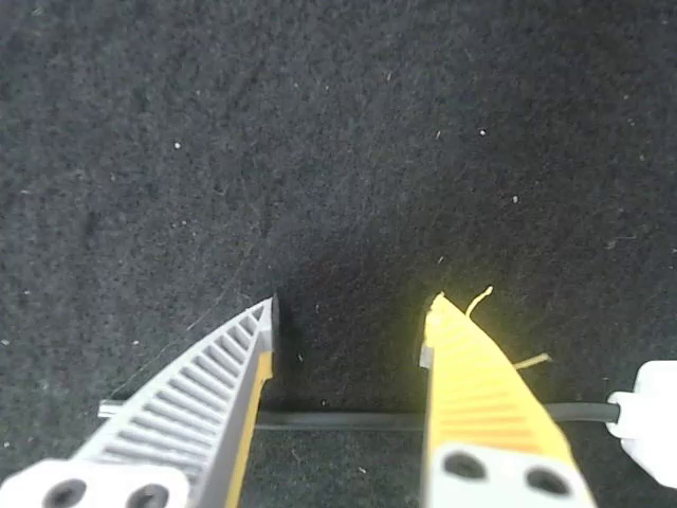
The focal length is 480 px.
Question: How far off is pixel [515, 489] from whoever took this picture (mm)? Just the number.
Answer: 68

Question: How far is pixel [544, 306] from where the picture was taken (mm)? Just the number.
Answer: 126

Question: Depth estimate for pixel [607, 288], please. Report lengths in mm. Just the number.
Answer: 127

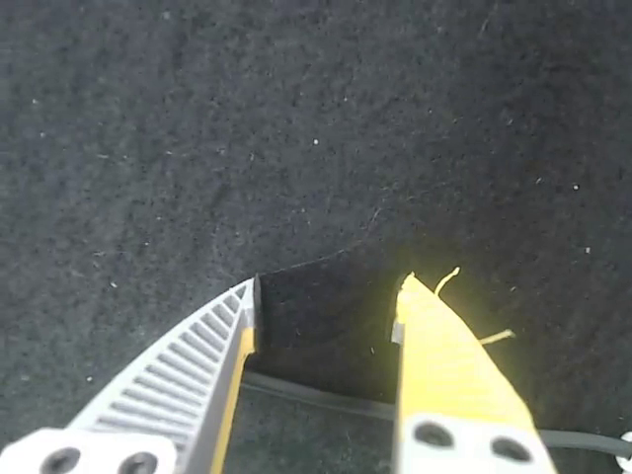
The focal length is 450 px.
Question: How far off is pixel [352, 403] from whoever took this picture (mm)? Just the number.
Answer: 126

Question: How far is pixel [478, 290] from where the picture was taken (mm)? Just the number.
Answer: 125

Question: Depth estimate for pixel [73, 383], please. Report lengths in mm. Just the number.
Answer: 121

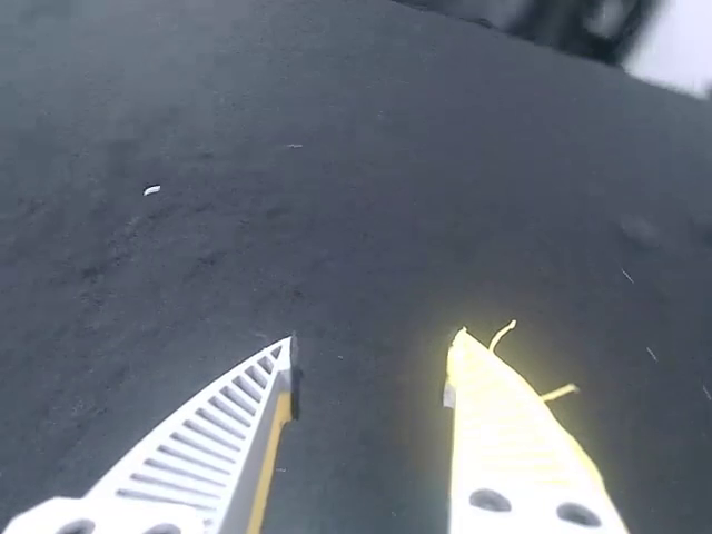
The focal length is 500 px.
Question: How far off is pixel [532, 65] from whoever took this picture (mm)? Just the number.
Answer: 337

Question: How far is pixel [315, 298] from where the picture was taken (mm)? Just the number.
Answer: 210

Question: Depth estimate for pixel [275, 98], please. Report lengths in mm. Just the number.
Answer: 276

